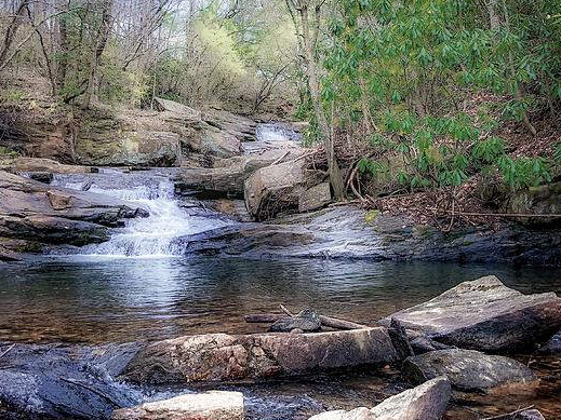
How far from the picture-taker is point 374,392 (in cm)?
340

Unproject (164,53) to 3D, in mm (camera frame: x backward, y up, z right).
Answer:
(-27577, 8674, -6439)

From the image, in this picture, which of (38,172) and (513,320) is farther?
(38,172)

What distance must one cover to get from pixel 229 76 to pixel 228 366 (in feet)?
92.5

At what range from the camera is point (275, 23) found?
30002mm

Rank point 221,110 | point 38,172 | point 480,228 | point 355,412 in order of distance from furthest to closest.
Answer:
point 221,110
point 38,172
point 480,228
point 355,412

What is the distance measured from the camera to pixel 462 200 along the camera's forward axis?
1175cm

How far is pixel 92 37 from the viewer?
21071 mm

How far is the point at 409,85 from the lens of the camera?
9.96 m

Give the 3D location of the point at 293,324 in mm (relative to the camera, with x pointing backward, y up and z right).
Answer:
(-4563, -1065, 116)

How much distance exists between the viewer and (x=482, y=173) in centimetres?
1084

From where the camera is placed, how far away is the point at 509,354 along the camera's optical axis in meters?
4.19

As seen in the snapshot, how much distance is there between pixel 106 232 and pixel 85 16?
483 inches

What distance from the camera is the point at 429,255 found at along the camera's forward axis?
1074 cm

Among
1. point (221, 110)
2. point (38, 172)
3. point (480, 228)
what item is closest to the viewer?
point (480, 228)

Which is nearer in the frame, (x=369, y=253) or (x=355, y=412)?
(x=355, y=412)

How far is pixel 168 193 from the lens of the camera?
54.2 feet

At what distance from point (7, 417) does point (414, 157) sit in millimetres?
9087

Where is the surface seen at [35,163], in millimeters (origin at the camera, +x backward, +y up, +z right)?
(-17656, 1654, -8801)

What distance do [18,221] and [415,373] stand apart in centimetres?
1061

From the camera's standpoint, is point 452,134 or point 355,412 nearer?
point 355,412

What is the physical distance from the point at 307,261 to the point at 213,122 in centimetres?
1715

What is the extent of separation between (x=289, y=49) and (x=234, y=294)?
24.5 meters
